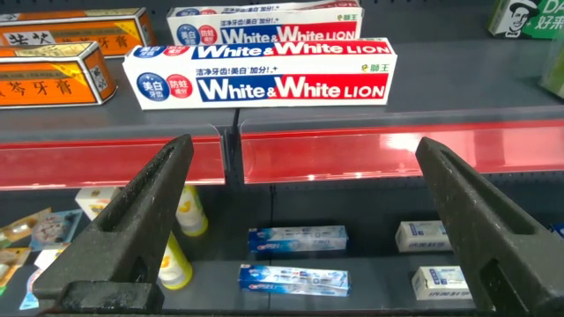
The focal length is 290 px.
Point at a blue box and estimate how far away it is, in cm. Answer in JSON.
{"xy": [263, 278], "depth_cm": 53.1}
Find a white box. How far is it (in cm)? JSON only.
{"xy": [437, 281], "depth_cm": 50.4}
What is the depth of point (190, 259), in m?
0.60
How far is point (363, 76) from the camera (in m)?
0.22
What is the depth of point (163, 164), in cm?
10.8
